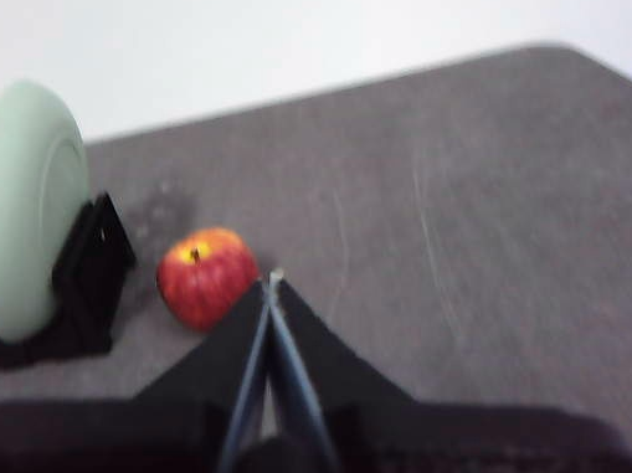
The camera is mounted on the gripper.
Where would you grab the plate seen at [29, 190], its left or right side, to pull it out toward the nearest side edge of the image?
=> left
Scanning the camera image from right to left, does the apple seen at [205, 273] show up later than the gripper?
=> yes
